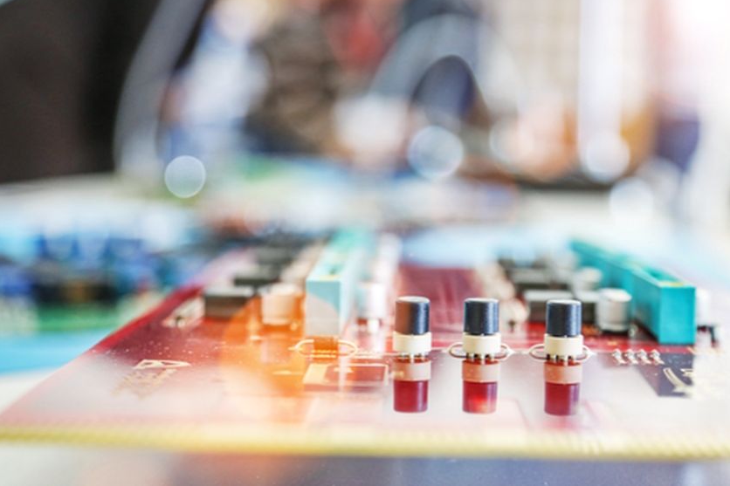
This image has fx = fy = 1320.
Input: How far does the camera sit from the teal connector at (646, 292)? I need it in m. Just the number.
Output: 0.377
